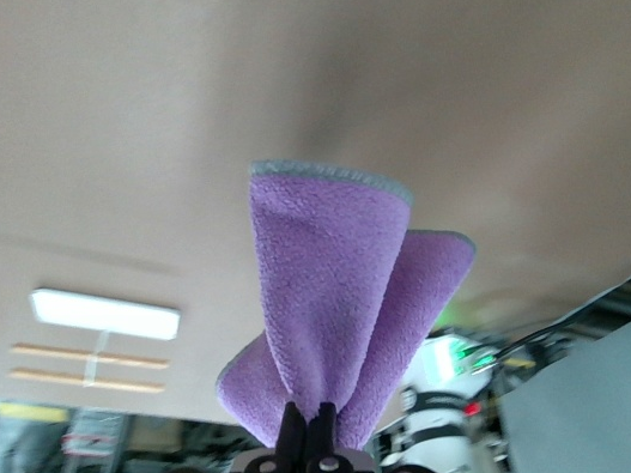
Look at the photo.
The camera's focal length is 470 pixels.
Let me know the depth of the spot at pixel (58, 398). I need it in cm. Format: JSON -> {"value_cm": 123.8}
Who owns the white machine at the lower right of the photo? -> The photo can't tell us who owns it.
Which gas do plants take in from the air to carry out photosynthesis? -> Plants take in carbon dioxide.
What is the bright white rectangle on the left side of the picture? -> It is a light fixture on the ceiling.
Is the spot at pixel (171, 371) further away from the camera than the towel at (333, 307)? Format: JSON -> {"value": true}
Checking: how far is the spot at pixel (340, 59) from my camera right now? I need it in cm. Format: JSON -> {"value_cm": 48.0}
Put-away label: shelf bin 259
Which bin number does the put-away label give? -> Bin 259.
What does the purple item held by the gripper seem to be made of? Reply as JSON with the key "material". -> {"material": "soft, fuzzy fabric"}
